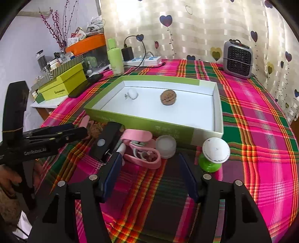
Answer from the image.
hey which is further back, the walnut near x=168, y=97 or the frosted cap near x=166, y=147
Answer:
walnut
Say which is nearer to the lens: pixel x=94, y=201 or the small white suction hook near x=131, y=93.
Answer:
pixel x=94, y=201
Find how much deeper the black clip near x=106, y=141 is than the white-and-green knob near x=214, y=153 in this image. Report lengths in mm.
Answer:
47
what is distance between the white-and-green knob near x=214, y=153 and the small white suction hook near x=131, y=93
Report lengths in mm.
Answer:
210
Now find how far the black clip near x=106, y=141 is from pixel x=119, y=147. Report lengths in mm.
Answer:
22
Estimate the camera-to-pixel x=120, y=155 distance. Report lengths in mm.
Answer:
106
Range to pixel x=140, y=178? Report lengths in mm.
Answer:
131
